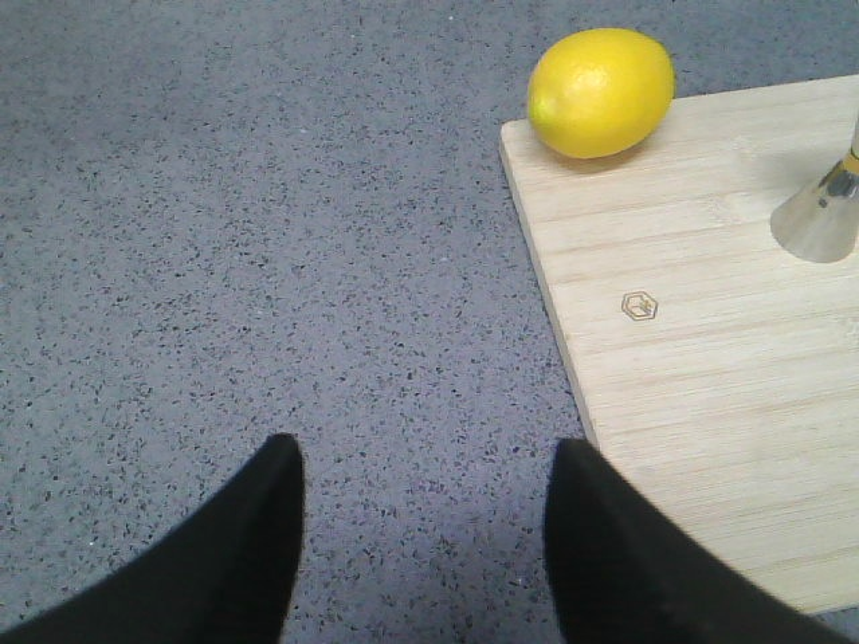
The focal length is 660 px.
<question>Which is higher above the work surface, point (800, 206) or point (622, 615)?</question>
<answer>point (622, 615)</answer>
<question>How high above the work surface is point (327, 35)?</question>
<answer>0.0 cm</answer>
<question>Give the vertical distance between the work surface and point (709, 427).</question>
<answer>1.8 cm</answer>
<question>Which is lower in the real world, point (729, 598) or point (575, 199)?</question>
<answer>point (575, 199)</answer>
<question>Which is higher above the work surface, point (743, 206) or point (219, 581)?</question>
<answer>point (219, 581)</answer>
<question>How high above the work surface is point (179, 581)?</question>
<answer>21.8 cm</answer>
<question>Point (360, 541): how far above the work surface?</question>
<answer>0.0 cm</answer>
